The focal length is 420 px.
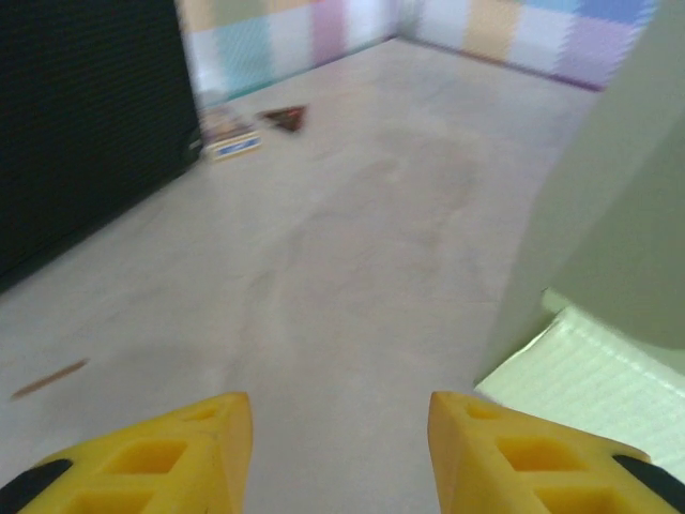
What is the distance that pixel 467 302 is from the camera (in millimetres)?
304

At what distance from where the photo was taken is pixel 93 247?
33.4cm

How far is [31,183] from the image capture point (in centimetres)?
27.4

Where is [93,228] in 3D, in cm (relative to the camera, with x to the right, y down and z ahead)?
(-19.8, -2.4, 34.0)

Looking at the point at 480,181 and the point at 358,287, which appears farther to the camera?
the point at 480,181

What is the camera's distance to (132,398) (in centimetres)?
24.2

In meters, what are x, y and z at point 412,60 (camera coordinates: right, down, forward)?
(0.125, -0.325, 0.687)

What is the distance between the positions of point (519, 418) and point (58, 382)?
0.873ft

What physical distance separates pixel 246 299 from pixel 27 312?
14.9 cm

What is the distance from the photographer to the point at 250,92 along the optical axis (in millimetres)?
607

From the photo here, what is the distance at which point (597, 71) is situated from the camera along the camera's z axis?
66.2cm

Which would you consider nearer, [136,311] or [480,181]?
[136,311]

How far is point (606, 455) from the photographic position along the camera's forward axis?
0.210 feet

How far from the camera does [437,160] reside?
0.451 m

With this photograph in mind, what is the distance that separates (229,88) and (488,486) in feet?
1.980

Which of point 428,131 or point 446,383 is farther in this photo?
point 428,131

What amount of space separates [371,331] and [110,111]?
0.811 ft

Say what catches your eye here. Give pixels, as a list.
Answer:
- box wall (621,246)
